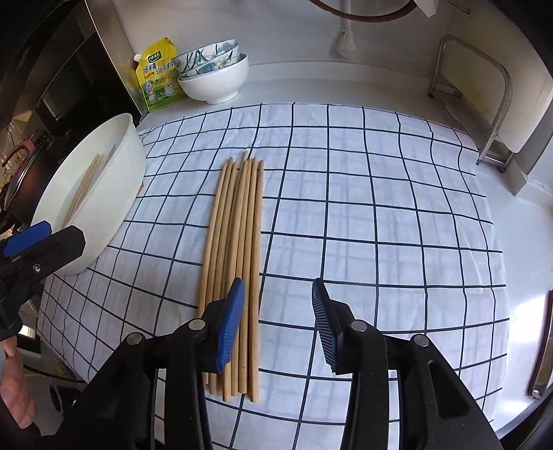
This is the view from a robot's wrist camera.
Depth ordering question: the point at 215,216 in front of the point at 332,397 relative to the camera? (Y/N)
N
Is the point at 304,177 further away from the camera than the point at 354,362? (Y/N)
Y
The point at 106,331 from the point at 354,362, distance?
24.6 cm
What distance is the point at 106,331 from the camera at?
16.1 cm
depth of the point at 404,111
26.7 cm
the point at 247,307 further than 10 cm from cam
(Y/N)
Y
